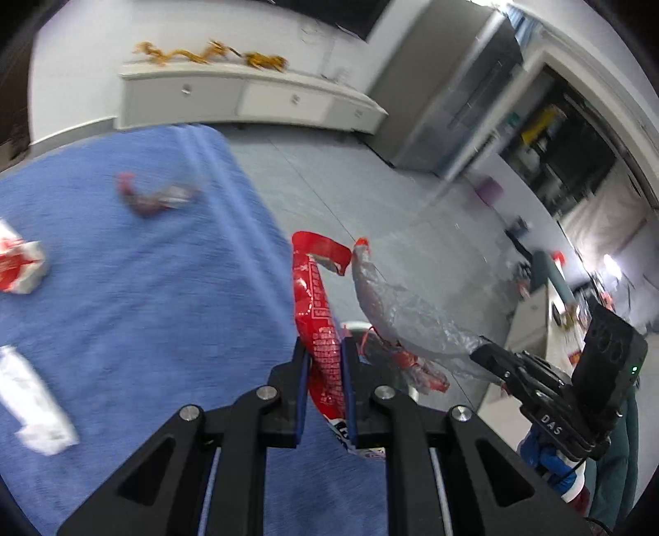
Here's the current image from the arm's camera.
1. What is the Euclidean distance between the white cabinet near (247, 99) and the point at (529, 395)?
143.7 centimeters
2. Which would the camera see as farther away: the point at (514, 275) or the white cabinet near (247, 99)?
the point at (514, 275)
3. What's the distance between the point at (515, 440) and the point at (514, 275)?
209.9 centimeters
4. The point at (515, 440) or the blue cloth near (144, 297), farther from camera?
the point at (515, 440)
